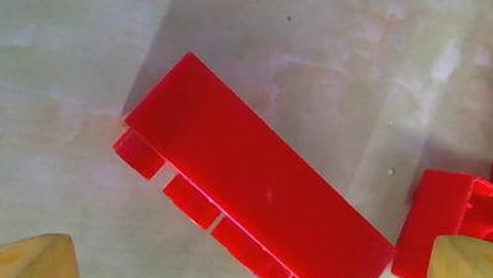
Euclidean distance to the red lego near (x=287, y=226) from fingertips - 0.9 centimeters
